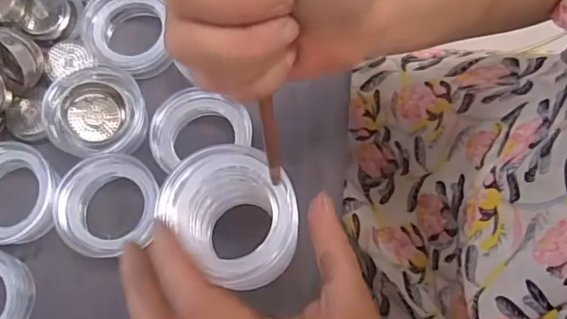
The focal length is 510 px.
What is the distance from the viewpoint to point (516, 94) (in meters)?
0.403

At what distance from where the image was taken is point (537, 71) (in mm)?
417

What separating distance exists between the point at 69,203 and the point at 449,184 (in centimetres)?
29.0

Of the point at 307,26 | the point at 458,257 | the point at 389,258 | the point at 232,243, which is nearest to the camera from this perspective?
the point at 307,26

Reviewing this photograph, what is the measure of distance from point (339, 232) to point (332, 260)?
13mm

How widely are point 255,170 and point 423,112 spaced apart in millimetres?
249

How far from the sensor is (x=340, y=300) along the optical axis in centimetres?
22.9

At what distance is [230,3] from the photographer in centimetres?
16.9

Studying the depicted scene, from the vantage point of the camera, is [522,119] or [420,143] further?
[420,143]

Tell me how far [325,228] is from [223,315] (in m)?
0.062

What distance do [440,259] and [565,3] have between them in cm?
21.2

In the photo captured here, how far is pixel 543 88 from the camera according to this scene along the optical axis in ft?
1.296

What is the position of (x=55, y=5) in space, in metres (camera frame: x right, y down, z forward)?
(-0.181, -0.122, 0.401)

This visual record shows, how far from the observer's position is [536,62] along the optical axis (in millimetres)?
424

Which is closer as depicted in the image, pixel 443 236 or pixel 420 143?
pixel 443 236

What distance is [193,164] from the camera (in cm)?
26.1

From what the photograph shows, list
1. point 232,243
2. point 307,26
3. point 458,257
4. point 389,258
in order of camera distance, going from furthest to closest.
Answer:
point 389,258 > point 458,257 > point 232,243 > point 307,26

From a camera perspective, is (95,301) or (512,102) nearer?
(95,301)

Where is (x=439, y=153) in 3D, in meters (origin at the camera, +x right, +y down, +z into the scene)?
(0.137, -0.005, 0.443)

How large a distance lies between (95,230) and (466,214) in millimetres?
272

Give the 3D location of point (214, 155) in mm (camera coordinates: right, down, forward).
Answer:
(-36, -2, 262)

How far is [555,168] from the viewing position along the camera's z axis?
0.910ft

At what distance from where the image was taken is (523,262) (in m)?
0.292
